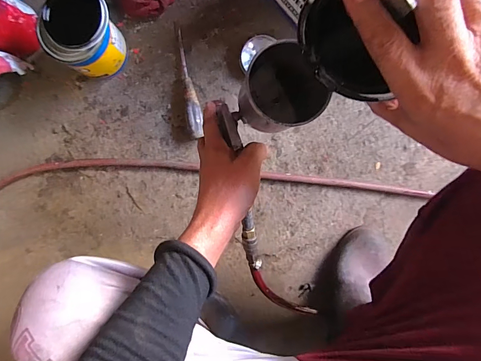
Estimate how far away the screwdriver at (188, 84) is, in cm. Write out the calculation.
Edge pixels: (180, 29), (194, 139)
Actual size across the line of sight ≈ 20.3 cm
Apparent size = √((194 - 180)² + (139 - 29)²) = 111 px
Focal length ≈ 330 px
Depth = focal length · actual size / apparent size = 330 · 20.3 / 111 = 60.4 cm
